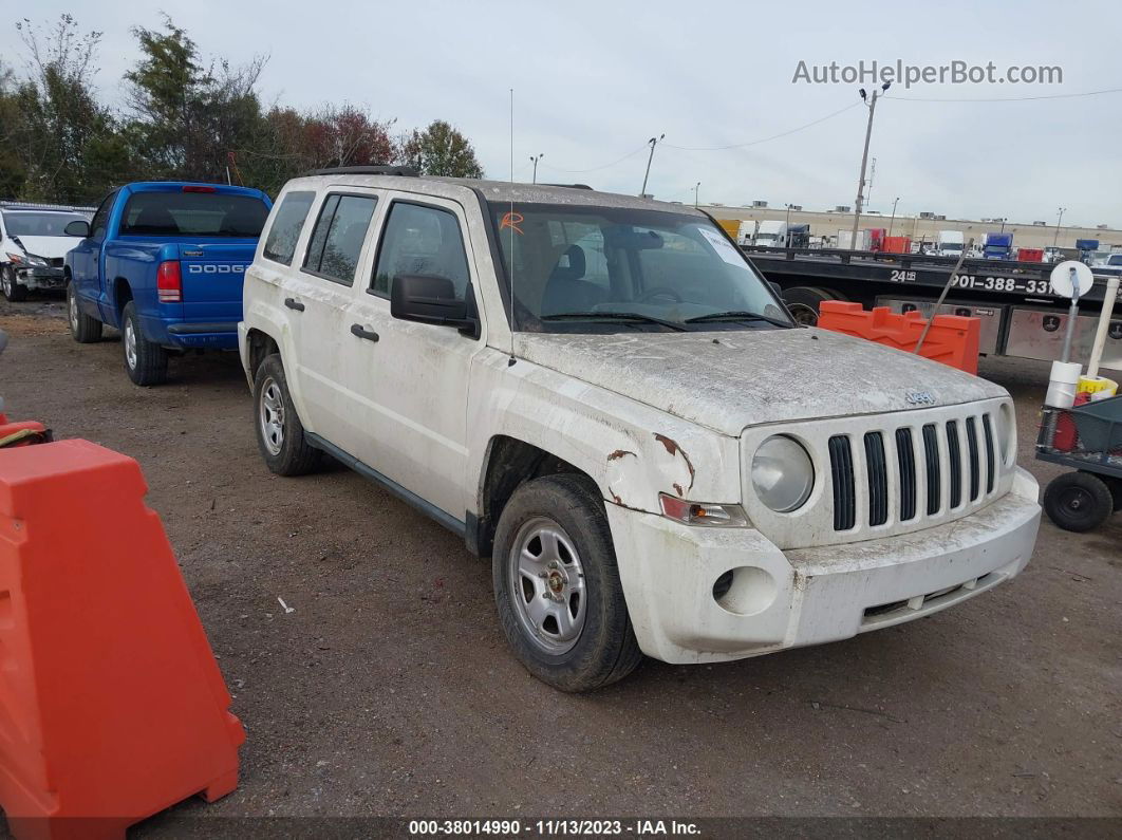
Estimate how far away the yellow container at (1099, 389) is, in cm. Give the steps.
Endpoints: (1076, 388), (1117, 391)
Actual size ≈ 27.3 cm
Size in the image = √((1117 - 1076)² + (391 - 388)²) = 41 px
Focal length ≈ 860 px
Depth = focal length × actual size / size in the image = 860 × 27.3 / 41 = 572.6 cm
